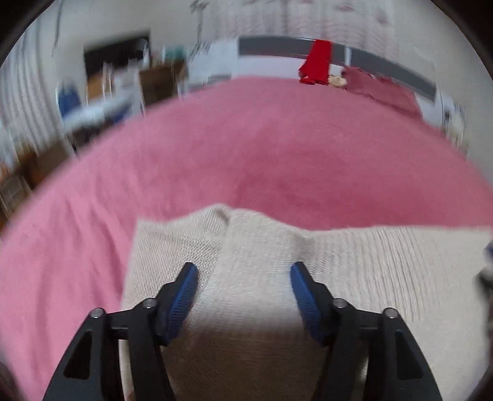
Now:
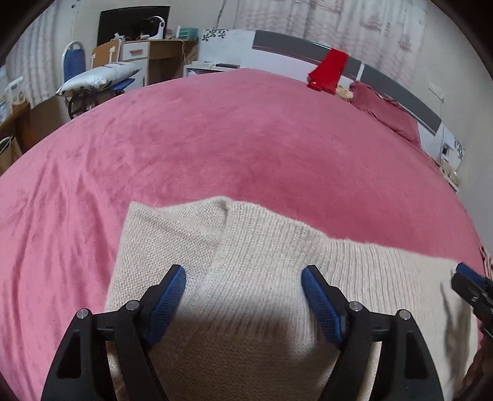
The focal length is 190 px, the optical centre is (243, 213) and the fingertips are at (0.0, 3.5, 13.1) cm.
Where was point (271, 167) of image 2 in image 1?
[270, 168]
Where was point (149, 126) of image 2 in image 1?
[150, 150]
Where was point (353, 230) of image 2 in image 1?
[358, 214]
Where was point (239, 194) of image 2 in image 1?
[239, 199]
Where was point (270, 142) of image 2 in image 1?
[267, 144]
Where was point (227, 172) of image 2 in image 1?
[226, 180]
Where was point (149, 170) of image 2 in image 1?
[153, 190]
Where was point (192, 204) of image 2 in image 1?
[195, 215]
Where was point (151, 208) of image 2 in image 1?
[157, 223]
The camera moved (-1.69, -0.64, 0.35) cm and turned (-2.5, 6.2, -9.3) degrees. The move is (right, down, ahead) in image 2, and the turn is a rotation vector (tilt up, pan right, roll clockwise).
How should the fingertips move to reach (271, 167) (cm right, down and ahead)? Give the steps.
In image 1: (270, 168)
Lens distortion: small
Corrected for the turn = (270, 168) rotated by (2.5, -6.2, 9.3) degrees = (257, 163)
Disparity in x = 257 - 271 = -14 px
Pixels from centre = 257 - 243 = 14 px
Depth = (focal length * move right - pixels from centre * move ahead) / disparity = (190 * (-1.69) - 14 * 0.35) / (-14) = (-321.1 - 4.9) / (-14) = -326 / (-14) = 23.3 cm
Right of the camera ≈ 3.6 cm
Down from the camera ≈ -5.8 cm
Offset = (right, down, depth) - fingertips = (3.6, -5.8, 23.3) - (0.0, 3.5, 13.1) = (3.6, -9.3, 10.2) cm
Would closing now pinch that exact spot? no
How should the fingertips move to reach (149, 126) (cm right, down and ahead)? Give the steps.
In image 1: (150, 150)
Lens distortion: too large to triangulate
Depth by eye ≈ 25.6 cm
Right of the camera ≈ -15.1 cm
Down from the camera ≈ -14.1 cm
Offset = (right, down, depth) - fingertips = (-15.1, -14.1, 25.6) - (0.0, 3.5, 13.1) = (-15.1, -17.6, 12.5) cm
Would closing now pinch that exact spot? no
